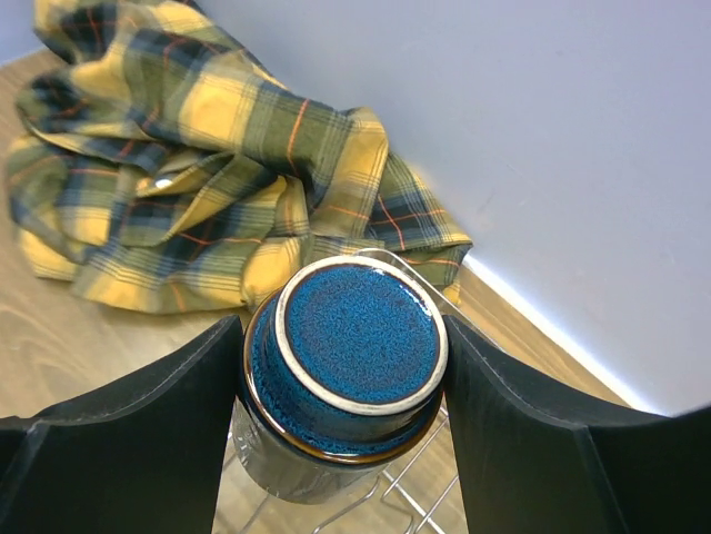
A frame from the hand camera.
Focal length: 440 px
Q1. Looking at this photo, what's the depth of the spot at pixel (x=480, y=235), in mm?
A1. 394mm

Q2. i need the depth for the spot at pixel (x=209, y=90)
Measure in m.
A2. 0.326m

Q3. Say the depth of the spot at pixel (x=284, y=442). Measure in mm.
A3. 110mm

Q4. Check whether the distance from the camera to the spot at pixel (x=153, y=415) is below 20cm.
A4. yes

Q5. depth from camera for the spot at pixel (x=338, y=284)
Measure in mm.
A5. 122mm

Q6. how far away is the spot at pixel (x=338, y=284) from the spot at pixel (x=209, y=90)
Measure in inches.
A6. 10.6in

